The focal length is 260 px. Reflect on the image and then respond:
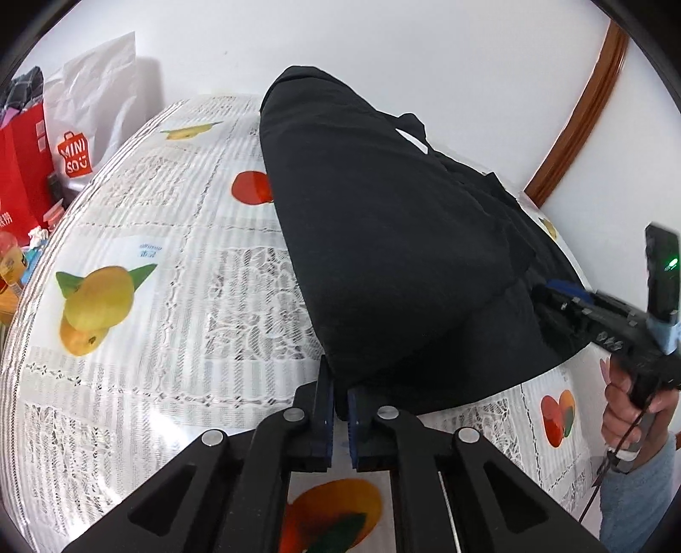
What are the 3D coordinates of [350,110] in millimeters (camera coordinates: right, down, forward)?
(12, -154, 179)

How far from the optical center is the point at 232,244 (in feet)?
0.527

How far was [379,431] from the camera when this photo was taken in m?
0.074

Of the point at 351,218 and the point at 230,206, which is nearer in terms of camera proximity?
the point at 351,218

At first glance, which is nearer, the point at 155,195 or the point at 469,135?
the point at 155,195

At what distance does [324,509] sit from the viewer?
89 millimetres

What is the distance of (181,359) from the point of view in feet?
0.362

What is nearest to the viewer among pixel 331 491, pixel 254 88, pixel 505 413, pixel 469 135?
pixel 331 491

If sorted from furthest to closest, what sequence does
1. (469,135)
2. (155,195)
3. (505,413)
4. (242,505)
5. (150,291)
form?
(469,135) > (155,195) > (505,413) > (150,291) > (242,505)

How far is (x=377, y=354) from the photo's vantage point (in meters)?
0.110

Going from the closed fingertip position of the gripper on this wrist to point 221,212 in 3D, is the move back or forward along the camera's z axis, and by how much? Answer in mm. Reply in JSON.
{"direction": "forward", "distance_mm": 44}

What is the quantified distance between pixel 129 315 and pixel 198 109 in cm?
34.9

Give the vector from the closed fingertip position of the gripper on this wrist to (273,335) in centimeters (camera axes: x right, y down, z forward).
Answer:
(-3.2, -1.4, 0.3)

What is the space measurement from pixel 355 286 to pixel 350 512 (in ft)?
0.349

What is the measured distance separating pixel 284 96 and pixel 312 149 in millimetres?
123

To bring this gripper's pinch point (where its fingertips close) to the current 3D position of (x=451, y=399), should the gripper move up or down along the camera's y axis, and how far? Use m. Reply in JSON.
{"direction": "down", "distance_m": 0.027}

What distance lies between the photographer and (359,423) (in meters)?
0.077

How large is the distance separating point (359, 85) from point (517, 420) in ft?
1.797

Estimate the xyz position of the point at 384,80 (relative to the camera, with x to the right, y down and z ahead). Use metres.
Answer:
(0.093, -0.409, 0.368)

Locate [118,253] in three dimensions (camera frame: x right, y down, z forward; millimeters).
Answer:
(-143, -27, 126)

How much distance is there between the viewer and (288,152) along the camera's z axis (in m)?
0.159

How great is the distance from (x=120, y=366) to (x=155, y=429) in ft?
0.121

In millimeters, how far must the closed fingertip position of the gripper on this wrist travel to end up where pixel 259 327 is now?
44

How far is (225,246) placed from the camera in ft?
0.518

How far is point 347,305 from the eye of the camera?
0.361 feet

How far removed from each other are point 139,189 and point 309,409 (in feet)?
0.711

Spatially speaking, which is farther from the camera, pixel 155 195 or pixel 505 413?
pixel 155 195
